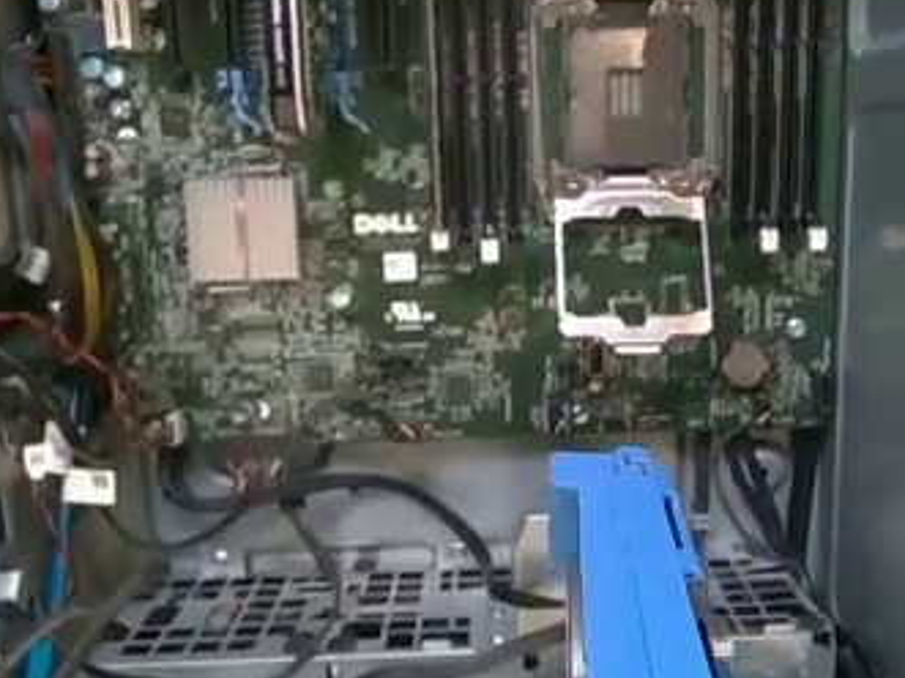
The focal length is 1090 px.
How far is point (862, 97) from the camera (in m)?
0.439
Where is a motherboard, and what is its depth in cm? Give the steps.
Position in the image: (449, 42)
Endpoints: (61, 91), (843, 91)
Size in pixels = 843 - 61 = 782 px
Real size: about 31.9 cm
Depth = focal length * real size / size in pixels = 1090 * 31.9 / 782 = 44.5 cm
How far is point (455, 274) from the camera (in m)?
0.462
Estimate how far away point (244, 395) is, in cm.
47.0
